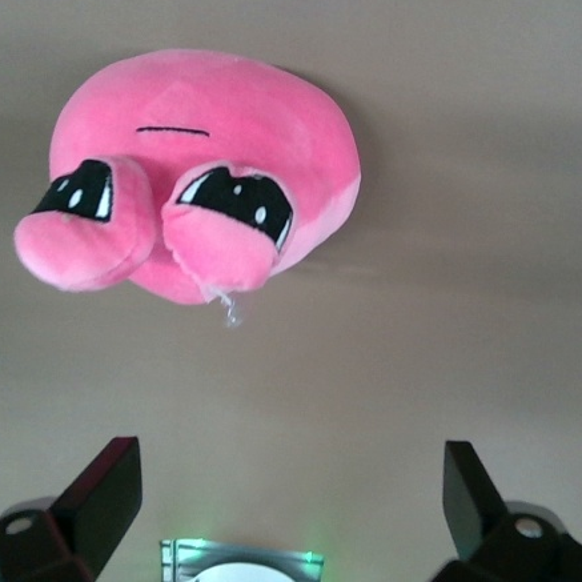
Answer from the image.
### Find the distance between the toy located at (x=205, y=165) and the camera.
It's about 22.3 centimetres away.

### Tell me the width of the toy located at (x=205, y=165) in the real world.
About 17.9 centimetres, judging by the image.

